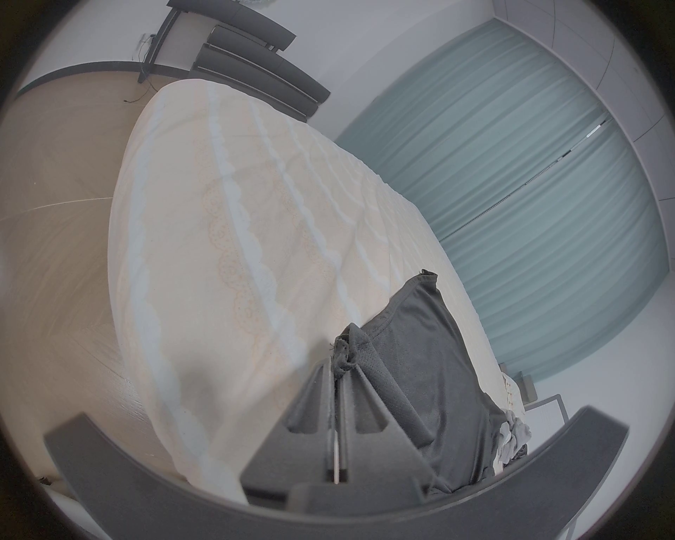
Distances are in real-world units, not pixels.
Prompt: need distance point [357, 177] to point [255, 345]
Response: 0.449 metres

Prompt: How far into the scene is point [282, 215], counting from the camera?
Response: 0.165 metres

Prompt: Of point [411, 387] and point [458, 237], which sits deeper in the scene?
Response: Point [458, 237]

